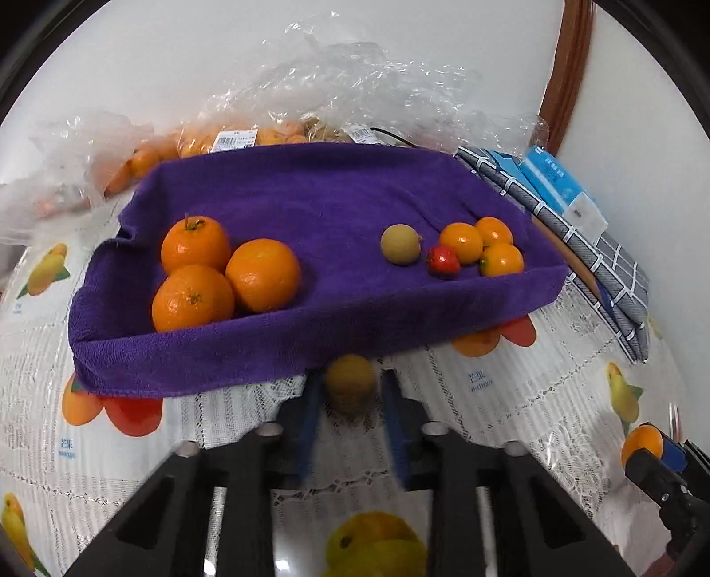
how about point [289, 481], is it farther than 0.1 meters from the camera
nope
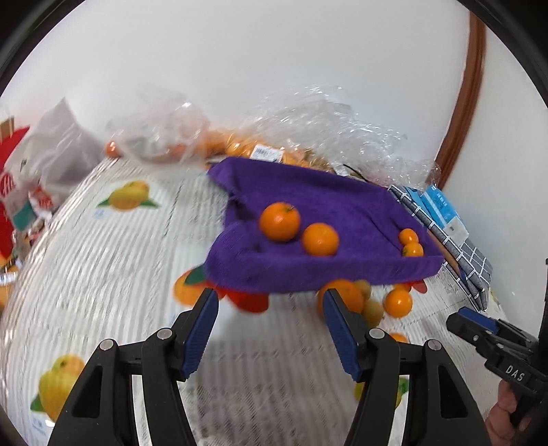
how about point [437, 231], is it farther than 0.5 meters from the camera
nope
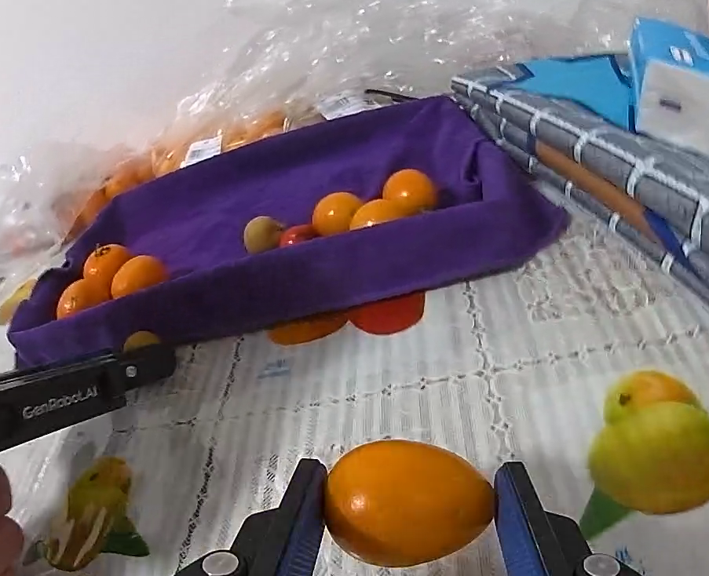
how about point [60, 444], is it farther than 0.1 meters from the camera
yep
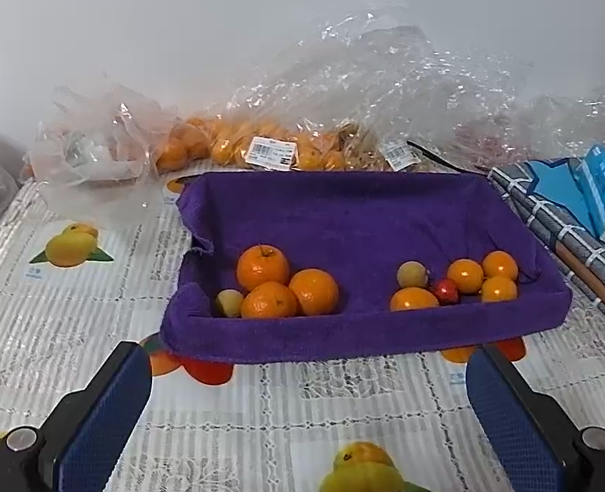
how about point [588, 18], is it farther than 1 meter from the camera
nope
